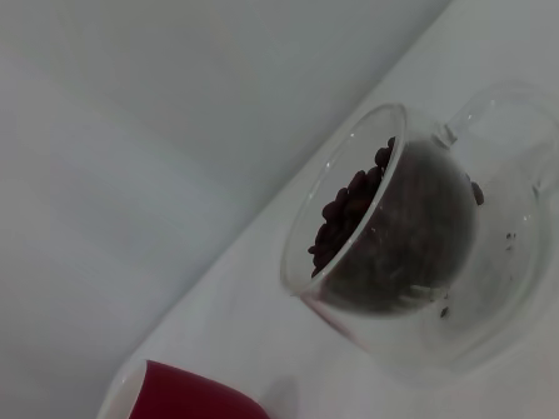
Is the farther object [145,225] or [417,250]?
[145,225]

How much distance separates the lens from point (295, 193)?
26.40 inches

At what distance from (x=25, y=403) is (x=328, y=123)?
0.67 m

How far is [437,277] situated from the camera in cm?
29.2

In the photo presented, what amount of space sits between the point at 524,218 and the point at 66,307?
0.70m

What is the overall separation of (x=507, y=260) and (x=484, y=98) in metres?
0.14

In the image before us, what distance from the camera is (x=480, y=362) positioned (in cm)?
29.6

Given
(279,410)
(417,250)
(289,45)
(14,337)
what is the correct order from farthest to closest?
(14,337)
(289,45)
(279,410)
(417,250)

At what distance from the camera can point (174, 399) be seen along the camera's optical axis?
399mm

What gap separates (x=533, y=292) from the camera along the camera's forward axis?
28.9 centimetres

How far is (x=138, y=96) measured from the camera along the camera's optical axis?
2.243ft

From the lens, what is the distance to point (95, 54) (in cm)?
66.1

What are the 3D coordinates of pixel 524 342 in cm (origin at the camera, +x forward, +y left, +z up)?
(27.9, -9.1, -4.9)

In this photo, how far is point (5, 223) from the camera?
32.62 inches

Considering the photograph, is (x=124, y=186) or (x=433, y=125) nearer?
(x=433, y=125)

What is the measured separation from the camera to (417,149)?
0.29 metres

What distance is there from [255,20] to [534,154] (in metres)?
0.33

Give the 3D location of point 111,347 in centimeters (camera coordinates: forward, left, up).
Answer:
(95.5, 21.0, -17.3)

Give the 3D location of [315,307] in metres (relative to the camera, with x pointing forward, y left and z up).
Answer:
(0.305, -0.015, -0.040)

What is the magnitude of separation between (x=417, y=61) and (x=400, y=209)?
304 millimetres

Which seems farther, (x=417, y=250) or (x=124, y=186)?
(x=124, y=186)

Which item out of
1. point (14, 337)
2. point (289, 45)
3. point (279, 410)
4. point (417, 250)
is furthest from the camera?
point (14, 337)

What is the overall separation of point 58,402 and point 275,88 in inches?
25.01
